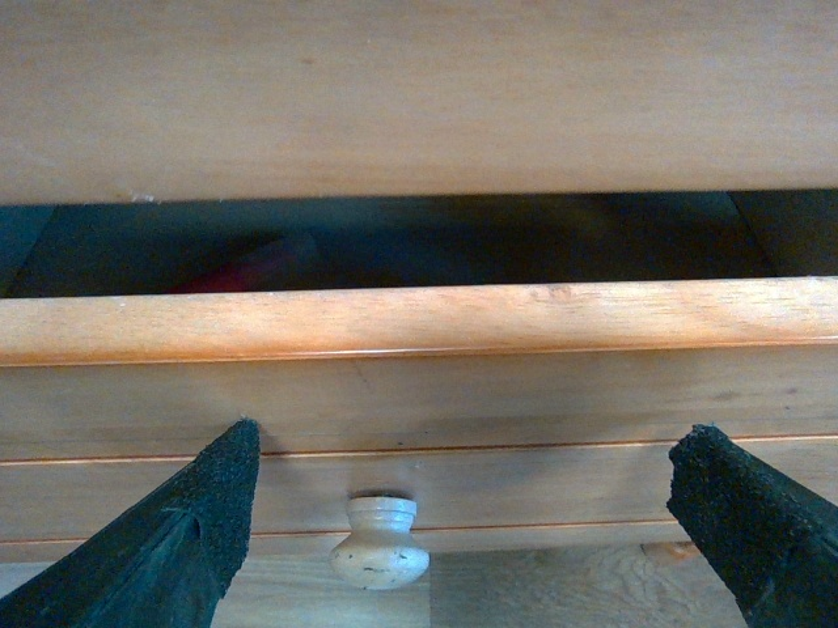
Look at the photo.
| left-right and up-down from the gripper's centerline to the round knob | Left: 0.7 in; down: 1.5 in. |
